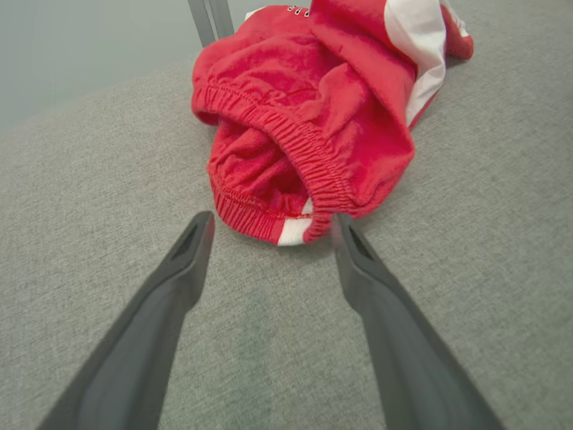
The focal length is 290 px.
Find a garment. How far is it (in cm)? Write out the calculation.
Pixel: (318, 82)
Opposite edges: (213, 142), (439, 87)
Span in the image = √((439 - 213)² + (142 - 87)²) = 233 px
Actual span ≈ 14.0 cm
Distance = focal length × actual span / span in the image = 290 × 14.0 / 233 = 17.4 cm
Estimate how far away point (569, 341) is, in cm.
11.0
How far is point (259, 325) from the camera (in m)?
0.130
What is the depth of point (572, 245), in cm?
13.0
